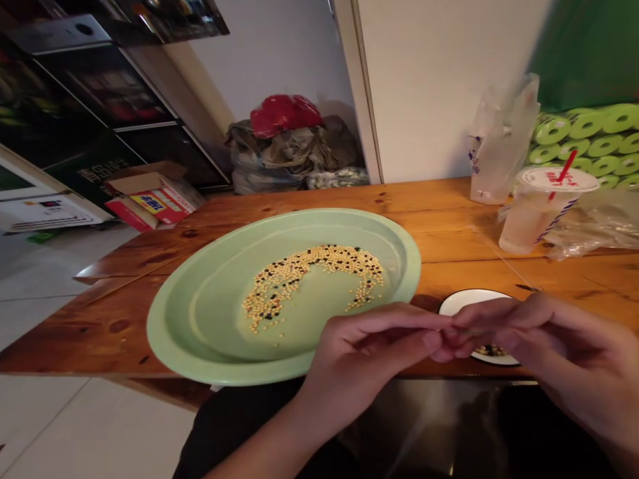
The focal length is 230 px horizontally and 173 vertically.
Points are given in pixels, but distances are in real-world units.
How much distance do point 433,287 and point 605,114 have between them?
501mm

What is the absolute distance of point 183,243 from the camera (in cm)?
68.8

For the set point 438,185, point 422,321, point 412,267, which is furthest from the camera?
point 438,185

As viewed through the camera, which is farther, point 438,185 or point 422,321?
point 438,185

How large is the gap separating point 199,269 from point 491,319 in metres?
0.40

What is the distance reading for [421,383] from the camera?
51.3cm

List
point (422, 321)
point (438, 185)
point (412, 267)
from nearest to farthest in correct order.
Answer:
1. point (422, 321)
2. point (412, 267)
3. point (438, 185)

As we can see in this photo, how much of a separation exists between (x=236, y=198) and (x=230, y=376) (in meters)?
0.77

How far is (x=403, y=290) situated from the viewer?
239 mm

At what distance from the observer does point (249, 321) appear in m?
0.39

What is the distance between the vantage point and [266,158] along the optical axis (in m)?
1.34

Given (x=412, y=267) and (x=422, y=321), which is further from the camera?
(x=412, y=267)

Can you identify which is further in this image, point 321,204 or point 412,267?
point 321,204

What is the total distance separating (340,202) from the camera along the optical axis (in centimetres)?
66.6

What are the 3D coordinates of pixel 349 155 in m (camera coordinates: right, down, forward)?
(0.181, -0.635, 1.295)

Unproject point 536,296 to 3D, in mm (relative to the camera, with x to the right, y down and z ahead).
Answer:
(128, 45, 107)

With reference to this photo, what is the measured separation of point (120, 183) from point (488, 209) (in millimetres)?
1913

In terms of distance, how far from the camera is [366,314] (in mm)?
148

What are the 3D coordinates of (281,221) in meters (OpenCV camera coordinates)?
(-0.063, -0.044, 0.449)

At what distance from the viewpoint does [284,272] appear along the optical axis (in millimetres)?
463

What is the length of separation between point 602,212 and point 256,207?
2.788ft

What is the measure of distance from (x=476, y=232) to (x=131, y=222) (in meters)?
2.12

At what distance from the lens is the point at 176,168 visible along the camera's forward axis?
179.9 centimetres
